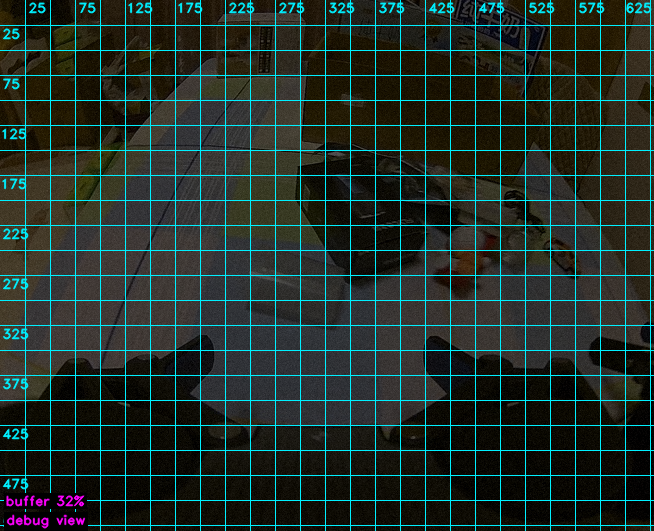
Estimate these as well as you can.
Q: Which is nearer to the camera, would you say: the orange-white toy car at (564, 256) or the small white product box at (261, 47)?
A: The orange-white toy car.
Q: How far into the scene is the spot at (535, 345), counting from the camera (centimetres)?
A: Approximately 26.1 cm.
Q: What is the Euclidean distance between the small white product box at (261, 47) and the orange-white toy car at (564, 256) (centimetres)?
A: Approximately 64.6 cm.
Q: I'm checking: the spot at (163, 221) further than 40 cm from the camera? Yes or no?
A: No.
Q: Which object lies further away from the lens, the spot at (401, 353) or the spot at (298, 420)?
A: The spot at (401, 353).
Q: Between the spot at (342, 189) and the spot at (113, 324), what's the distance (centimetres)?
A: Approximately 24.1 cm.
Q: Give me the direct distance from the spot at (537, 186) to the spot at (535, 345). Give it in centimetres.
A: Approximately 33.2 cm.
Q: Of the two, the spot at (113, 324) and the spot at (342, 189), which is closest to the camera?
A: The spot at (113, 324).
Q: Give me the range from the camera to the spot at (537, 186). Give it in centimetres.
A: Approximately 45.7 cm.
